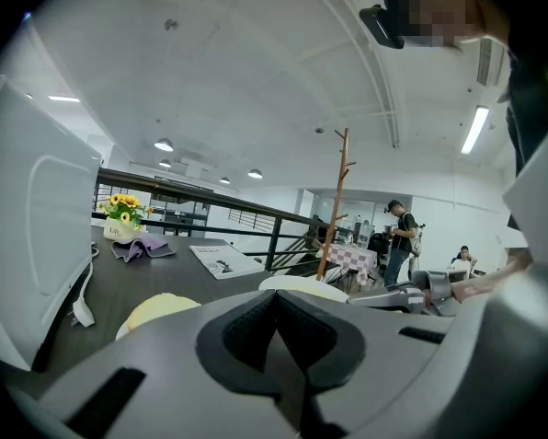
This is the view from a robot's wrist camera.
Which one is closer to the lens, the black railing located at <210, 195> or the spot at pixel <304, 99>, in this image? the black railing located at <210, 195>
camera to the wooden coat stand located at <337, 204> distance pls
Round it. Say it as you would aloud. eighty-seven centimetres
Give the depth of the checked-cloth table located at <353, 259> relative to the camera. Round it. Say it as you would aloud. one hundred forty-eight centimetres
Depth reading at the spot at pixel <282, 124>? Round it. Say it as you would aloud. three hundred twenty-three centimetres
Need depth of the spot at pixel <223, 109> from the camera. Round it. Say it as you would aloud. two hundred seventy-eight centimetres
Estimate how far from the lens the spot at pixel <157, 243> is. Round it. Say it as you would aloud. forty centimetres
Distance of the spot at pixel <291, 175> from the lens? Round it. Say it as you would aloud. four hundred seventy-three centimetres
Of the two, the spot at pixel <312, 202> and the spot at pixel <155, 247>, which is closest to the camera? the spot at pixel <155, 247>
